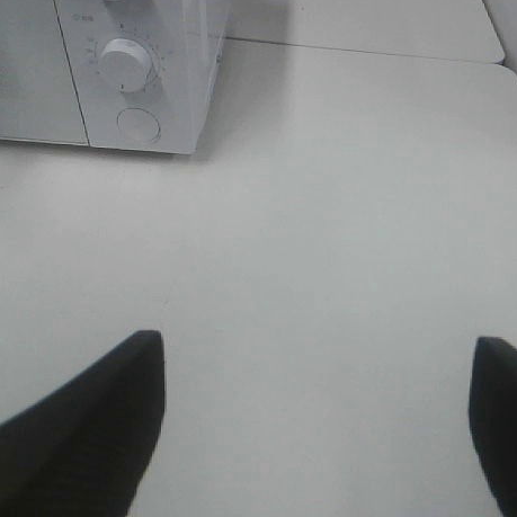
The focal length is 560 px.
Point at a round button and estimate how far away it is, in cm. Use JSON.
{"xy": [139, 125], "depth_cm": 48.5}
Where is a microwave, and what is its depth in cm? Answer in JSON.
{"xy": [96, 61], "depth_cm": 43.8}
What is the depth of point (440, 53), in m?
0.684
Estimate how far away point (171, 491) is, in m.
0.333
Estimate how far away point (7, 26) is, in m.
0.415
